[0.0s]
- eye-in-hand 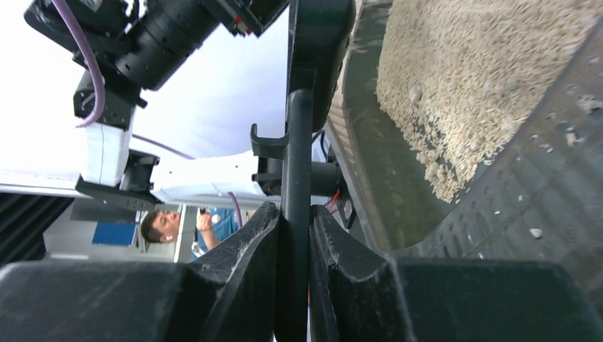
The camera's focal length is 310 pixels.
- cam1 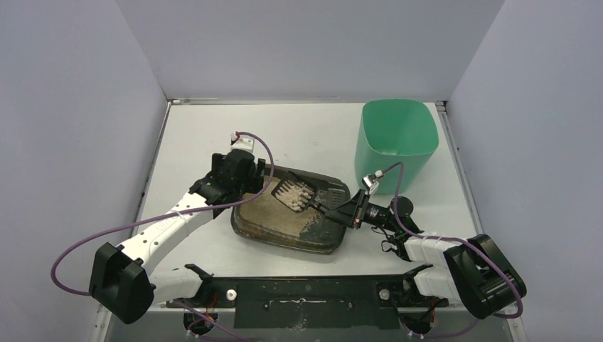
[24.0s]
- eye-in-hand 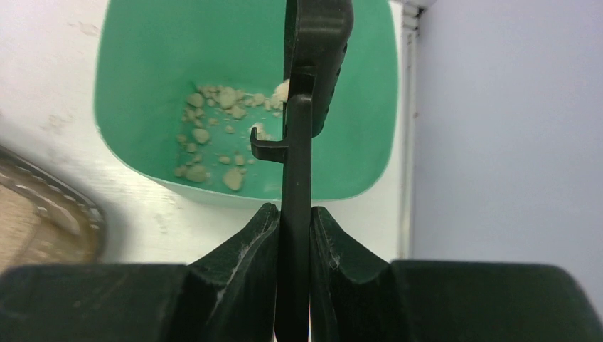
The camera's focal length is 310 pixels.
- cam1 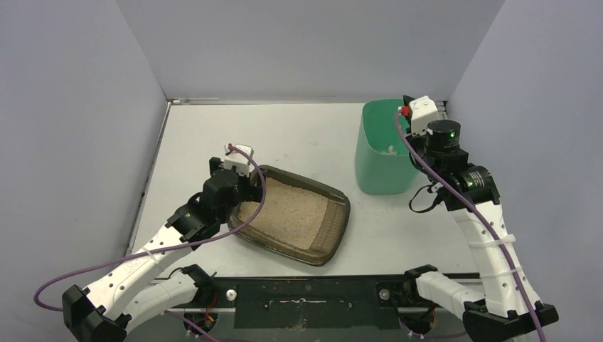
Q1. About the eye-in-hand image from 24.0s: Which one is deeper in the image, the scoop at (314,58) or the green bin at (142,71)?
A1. The green bin

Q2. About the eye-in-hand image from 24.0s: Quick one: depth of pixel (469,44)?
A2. 474 millimeters

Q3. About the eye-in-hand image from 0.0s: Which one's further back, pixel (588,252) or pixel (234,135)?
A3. Pixel (234,135)

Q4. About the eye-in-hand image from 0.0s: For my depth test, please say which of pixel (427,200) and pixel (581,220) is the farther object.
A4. Pixel (427,200)

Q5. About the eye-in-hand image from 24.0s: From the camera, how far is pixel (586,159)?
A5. 302 millimeters

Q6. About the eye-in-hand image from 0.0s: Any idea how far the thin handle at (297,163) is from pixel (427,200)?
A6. 183 millimeters

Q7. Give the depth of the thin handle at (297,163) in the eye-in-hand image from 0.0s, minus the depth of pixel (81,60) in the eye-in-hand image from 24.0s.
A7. -291 millimeters

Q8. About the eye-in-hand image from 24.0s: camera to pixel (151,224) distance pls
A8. 411 millimeters

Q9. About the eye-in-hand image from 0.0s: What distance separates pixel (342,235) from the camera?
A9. 99 millimeters

